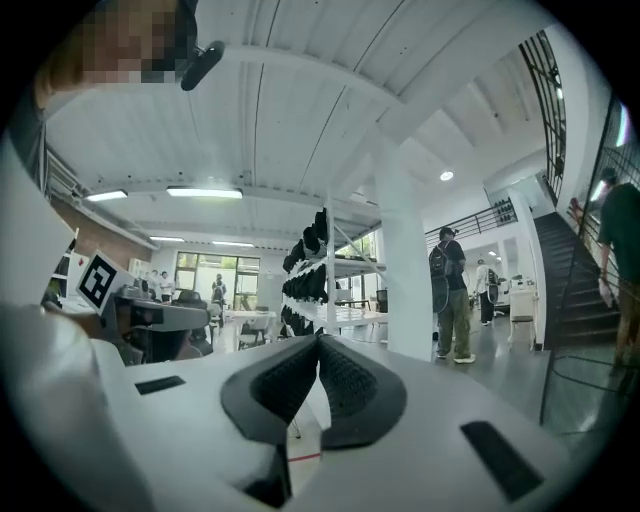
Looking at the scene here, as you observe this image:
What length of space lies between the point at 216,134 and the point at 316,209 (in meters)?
1.862

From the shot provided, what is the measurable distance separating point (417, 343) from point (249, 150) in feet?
8.113

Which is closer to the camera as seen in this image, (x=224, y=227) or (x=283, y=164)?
(x=283, y=164)

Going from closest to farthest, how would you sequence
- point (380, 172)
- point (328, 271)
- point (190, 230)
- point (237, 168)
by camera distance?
point (328, 271) → point (380, 172) → point (237, 168) → point (190, 230)

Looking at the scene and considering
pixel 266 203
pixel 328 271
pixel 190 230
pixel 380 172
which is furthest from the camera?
pixel 190 230

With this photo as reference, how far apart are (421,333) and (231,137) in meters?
2.517

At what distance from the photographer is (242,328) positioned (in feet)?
7.634

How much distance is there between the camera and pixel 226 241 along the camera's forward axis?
382.4 cm

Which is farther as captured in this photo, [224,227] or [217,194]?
[224,227]

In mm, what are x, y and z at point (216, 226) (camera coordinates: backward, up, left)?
(-3487, 845, 2792)

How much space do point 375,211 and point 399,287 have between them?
2.170ft

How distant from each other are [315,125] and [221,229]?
3506mm

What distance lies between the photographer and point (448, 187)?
4612 millimetres

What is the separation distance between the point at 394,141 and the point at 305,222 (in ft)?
8.399

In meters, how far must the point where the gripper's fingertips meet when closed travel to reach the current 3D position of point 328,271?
0.846

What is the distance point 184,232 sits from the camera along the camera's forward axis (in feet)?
10.517

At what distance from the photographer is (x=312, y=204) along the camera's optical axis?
246.5 centimetres

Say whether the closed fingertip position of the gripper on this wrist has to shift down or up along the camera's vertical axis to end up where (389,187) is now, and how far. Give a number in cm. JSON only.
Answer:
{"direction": "up", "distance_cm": 61.3}

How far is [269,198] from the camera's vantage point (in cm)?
224.7

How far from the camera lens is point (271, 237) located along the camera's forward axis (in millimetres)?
3932

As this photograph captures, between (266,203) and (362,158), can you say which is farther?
(266,203)

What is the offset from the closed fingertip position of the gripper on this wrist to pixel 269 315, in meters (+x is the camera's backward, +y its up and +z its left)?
(-2.469, -1.000, 0.942)

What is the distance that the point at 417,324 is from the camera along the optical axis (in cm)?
80.1

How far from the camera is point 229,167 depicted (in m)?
1.705

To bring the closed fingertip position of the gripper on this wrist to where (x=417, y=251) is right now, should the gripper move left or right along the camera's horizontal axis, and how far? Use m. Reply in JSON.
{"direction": "right", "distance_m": 0.653}

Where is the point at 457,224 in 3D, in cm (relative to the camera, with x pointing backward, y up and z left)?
(-449.5, 128.7, -519.6)

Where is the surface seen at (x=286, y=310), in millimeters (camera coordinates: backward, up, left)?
(-2253, -823, 546)
